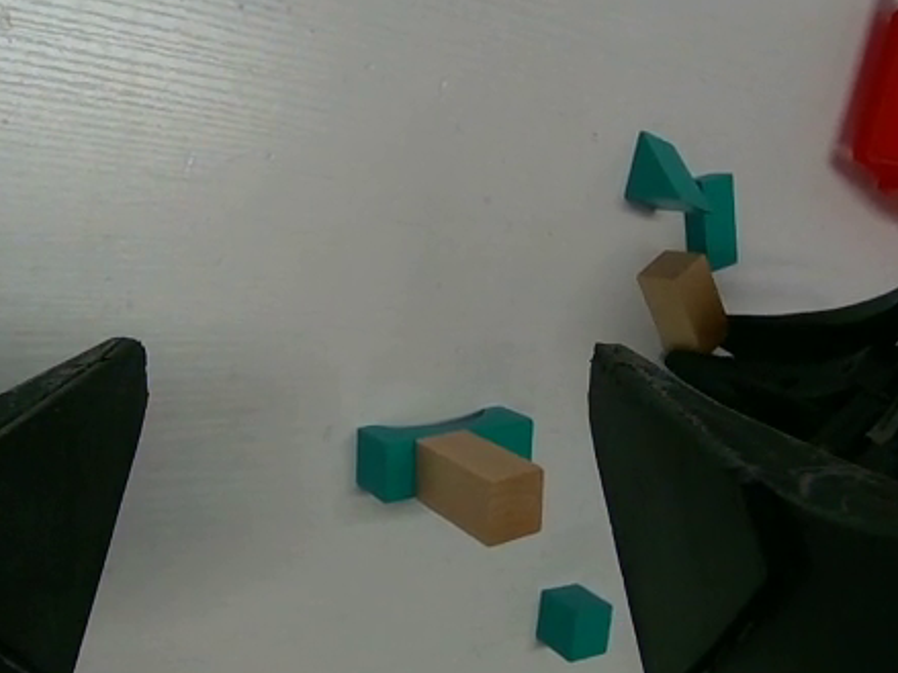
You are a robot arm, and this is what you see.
[request] Are your fingers closer to the tan block at pixel [473, 481] or the teal block at pixel [573, 629]?
A: the tan block
B: the teal block
[reply] A
[request] Compute the lateral displacement of the tan-brown block at pixel [682, 293] from the center of the fingertips.
A: left: 147 millimeters
B: right: 147 millimeters
[reply] B
[request] how far is the tan-brown block at pixel [682, 293] in front of gripper along the direction its pointing
A: 160 millimeters
B: 316 millimeters
[reply] A
